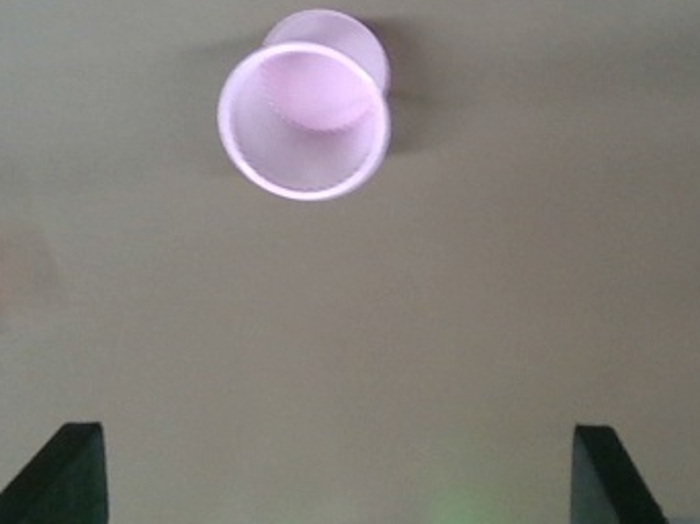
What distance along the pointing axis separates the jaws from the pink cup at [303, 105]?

35.0 cm

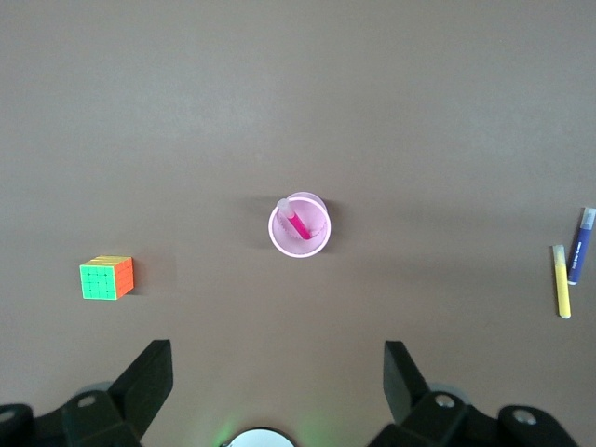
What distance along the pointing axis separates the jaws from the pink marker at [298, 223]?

41.1 cm

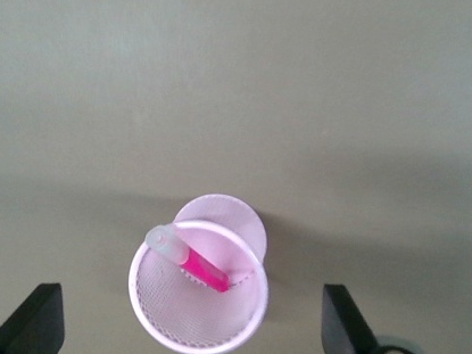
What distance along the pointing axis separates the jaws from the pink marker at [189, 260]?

14.7 cm

